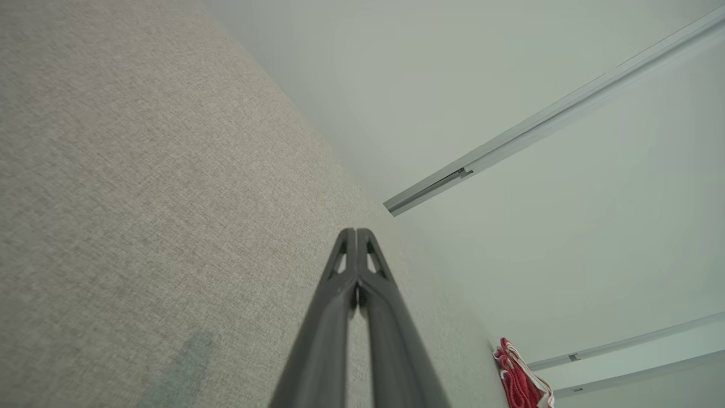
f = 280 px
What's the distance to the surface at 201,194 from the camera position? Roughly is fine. About 19 centimetres.
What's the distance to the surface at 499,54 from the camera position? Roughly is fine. About 57 centimetres.
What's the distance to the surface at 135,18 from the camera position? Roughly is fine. About 22 centimetres.
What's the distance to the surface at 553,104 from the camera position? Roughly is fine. About 61 centimetres.
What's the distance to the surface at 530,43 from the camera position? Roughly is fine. About 55 centimetres.
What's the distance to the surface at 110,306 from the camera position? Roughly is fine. About 12 centimetres.
